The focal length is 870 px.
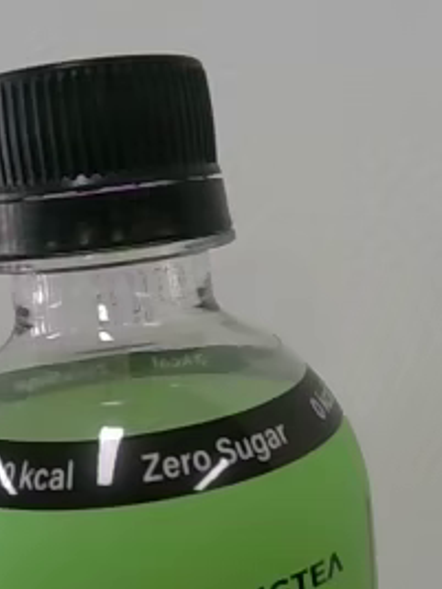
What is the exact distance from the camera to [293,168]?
0.213 meters

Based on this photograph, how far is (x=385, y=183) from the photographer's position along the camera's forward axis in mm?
209

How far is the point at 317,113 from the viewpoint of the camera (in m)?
0.211

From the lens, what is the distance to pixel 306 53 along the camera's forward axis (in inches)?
8.23

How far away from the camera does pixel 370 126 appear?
20.8 centimetres

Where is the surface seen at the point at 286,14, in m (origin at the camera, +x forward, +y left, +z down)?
(0.209, -0.015, -0.063)

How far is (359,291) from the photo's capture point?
214mm

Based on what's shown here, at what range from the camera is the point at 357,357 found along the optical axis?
21.6 centimetres

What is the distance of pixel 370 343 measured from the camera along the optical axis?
215 mm

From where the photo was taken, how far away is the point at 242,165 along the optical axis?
21.6cm

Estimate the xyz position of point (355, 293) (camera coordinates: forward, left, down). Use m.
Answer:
(0.214, -0.032, 0.000)

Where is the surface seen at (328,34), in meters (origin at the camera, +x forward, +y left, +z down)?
(0.207, -0.024, -0.058)
